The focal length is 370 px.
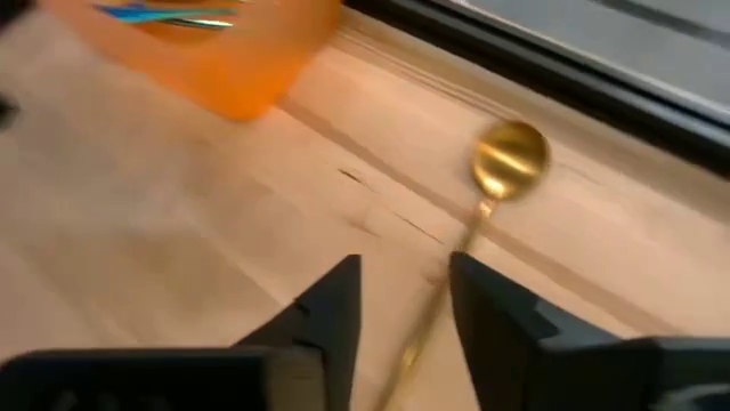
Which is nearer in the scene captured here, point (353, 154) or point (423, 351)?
point (423, 351)

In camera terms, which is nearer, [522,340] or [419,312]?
[522,340]

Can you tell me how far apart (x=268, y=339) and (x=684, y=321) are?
19.0 cm

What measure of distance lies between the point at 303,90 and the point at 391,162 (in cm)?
7.9

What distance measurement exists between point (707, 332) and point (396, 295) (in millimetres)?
137

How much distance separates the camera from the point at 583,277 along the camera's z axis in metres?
0.175

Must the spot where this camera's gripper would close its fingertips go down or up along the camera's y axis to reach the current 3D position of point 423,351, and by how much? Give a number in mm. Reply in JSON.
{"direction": "down", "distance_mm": 48}

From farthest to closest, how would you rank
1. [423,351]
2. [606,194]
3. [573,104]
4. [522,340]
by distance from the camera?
[573,104] → [606,194] → [423,351] → [522,340]

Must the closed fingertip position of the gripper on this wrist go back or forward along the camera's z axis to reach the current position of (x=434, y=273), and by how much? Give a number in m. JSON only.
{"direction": "forward", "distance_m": 0.074}

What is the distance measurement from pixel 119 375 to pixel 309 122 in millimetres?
205

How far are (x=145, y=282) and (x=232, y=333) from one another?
2.30 inches

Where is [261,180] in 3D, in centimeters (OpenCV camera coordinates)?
(-6.4, -1.5, 21.4)

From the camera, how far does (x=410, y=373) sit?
0.165 meters

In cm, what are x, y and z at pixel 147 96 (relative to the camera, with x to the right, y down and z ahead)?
(-15.3, -7.5, 25.0)

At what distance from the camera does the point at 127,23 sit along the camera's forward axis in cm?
18.5

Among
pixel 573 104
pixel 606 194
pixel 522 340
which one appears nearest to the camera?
pixel 522 340

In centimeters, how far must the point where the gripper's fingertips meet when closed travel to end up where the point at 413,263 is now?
7.8

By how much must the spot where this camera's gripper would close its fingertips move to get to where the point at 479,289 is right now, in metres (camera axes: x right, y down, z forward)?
(0.013, 0.000, -0.029)

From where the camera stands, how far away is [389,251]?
190mm

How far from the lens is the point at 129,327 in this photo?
186 millimetres

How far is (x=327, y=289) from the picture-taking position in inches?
3.12

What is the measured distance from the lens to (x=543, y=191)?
0.195m

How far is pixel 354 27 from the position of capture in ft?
0.843

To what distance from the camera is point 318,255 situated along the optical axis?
0.632 feet

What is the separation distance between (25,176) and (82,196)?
47mm

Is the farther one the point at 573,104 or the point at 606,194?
the point at 573,104

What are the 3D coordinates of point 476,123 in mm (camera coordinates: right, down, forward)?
(61, -48, 216)
